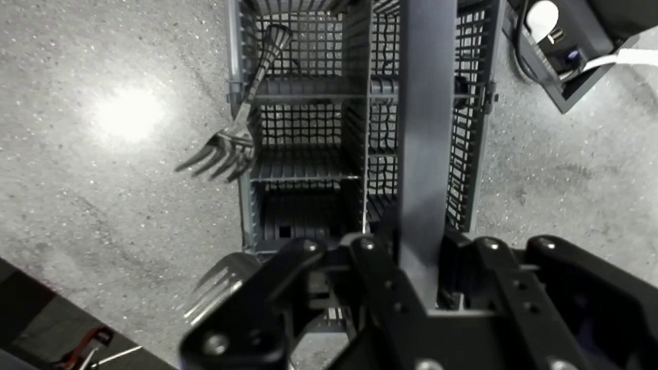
Prompt: What is the direct line distance between the surface at column 437, row 320 and the surface at column 530, row 131, in centimeters? Use a full sentence.
Response: The distance separating the surface at column 437, row 320 and the surface at column 530, row 131 is roughly 45.9 cm.

Prompt: Is the surface at column 530, row 131 less than 20 cm away from where the picture was taken? (Y/N)
Response: N

Prompt: Can you tell me which is farther away, the surface at column 404, row 320 or the surface at column 558, row 163? Use a full sentence.
Response: Comparing how far the surface at column 404, row 320 and the surface at column 558, row 163 are from the camera, the farther is the surface at column 558, row 163.

Prompt: What's the camera depth reading for the surface at column 558, row 335, in centimeters? Use a full sentence.
Response: The distance from the camera to the surface at column 558, row 335 is 8.4 cm.

Prompt: Q: distance between the surface at column 433, row 321 and the surface at column 558, row 335, in centimeters? Use a full sentence.
Response: The direct distance between the surface at column 433, row 321 and the surface at column 558, row 335 works out to 2.7 cm.

